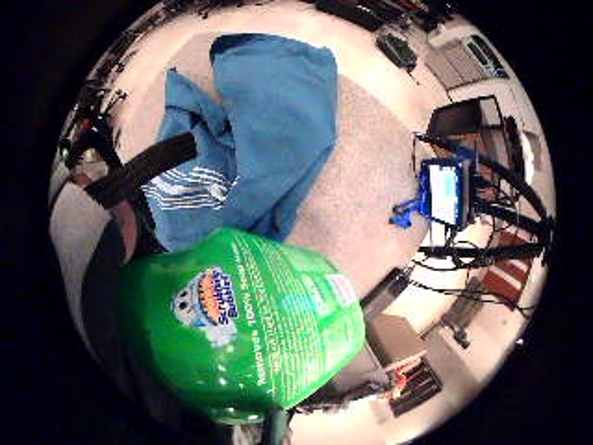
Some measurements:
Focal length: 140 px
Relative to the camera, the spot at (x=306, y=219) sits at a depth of 22.9 centimetres.
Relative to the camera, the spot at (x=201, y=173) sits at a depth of 14.3 centimetres.
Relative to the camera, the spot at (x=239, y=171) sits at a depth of 15.8 centimetres.
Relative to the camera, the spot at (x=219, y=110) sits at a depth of 13.6 centimetres.
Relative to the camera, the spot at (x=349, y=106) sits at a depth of 18.8 centimetres.
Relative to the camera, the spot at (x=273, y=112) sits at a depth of 13.7 centimetres.
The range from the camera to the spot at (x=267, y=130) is 14.2 centimetres.
